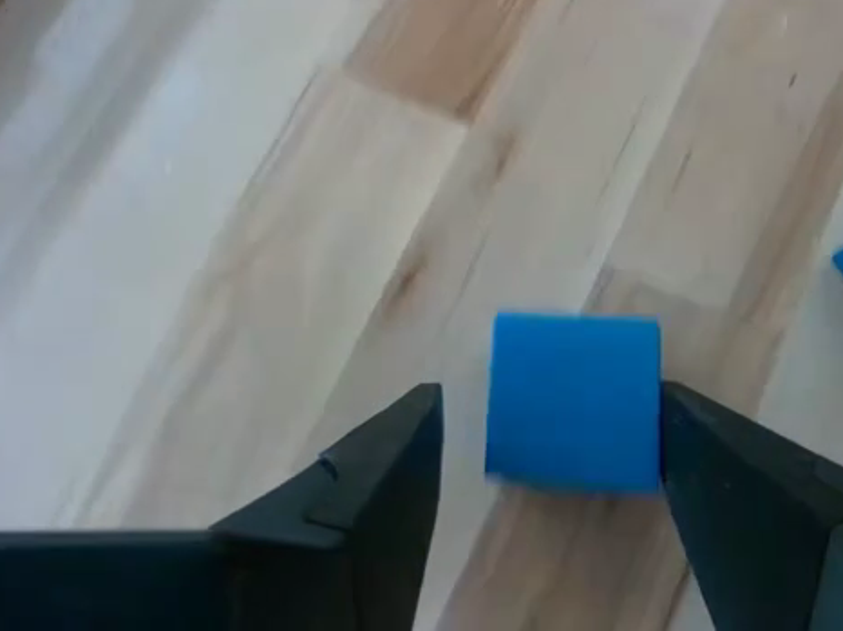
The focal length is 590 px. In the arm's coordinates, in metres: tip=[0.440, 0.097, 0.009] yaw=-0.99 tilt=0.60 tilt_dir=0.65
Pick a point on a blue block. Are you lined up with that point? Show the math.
Blue block: pixel (572, 422)
Where the gripper would land, going straight down: (555, 413)
Gap right in the picture ≈ 0.003 m
Gap up in the picture ≈ -0.003 m
Picture right, in the arm's axes = (cos(yaw), sin(yaw)) = (cos(-0.99), sin(-0.99)) = (0.549, -0.836)
Picture up, in the arm's axes = (-sin(yaw), cos(yaw)) = (0.836, 0.549)
Move = gap right × picture right + gap up × picture up = 0.003 × (0.549, -0.836) + (-0.003) × (0.836, 0.549) = (-0.001, -0.004) m
Goal = tip + move = (0.440, 0.097) + (-0.001, -0.004) = (0.439, 0.093) m
Distance to move = √((-0.001)² + (-0.004)²) = 0.004 m
Lined up (within 0.02 m)? 0.004 < 0.02, so yes
